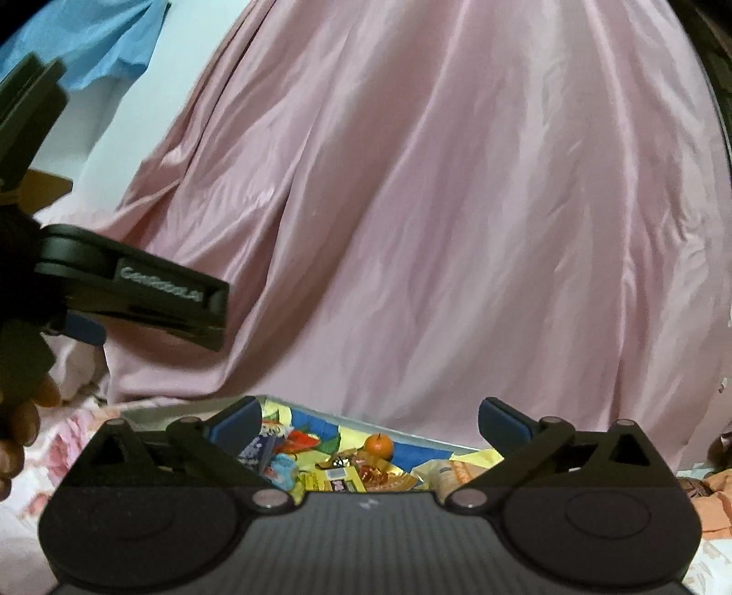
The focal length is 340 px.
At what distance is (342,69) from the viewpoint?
0.426 m

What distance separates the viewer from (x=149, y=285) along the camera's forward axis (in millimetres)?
101

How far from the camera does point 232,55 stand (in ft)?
1.502

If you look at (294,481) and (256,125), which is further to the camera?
(256,125)

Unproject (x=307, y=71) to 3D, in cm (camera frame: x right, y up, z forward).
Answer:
(-12.0, 47.3, 51.6)

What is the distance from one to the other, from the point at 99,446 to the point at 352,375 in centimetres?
44.7

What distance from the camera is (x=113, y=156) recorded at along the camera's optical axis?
85.1 cm

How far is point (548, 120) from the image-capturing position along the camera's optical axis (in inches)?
14.90

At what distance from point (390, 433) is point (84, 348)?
1.426 ft

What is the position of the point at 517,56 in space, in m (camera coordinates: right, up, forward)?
(0.241, 0.429, 0.391)

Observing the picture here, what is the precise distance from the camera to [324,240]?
489mm

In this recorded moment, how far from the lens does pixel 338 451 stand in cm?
39.2

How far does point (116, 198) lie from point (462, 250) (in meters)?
1.056

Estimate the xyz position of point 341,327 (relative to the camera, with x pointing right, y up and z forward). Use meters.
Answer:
(-0.043, -0.014, 0.521)

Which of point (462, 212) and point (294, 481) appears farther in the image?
point (462, 212)

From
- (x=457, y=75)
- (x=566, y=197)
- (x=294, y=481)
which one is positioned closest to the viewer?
(x=294, y=481)

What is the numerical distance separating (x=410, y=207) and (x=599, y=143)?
33.9 centimetres

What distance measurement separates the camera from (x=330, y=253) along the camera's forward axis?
0.528 m

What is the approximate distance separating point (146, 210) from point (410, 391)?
51.0cm

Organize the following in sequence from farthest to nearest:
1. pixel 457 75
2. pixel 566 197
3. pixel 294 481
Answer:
pixel 457 75 > pixel 566 197 > pixel 294 481

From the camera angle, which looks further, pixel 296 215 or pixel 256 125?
pixel 256 125

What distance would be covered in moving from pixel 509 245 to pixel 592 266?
0.454ft

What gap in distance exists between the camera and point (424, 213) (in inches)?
19.77
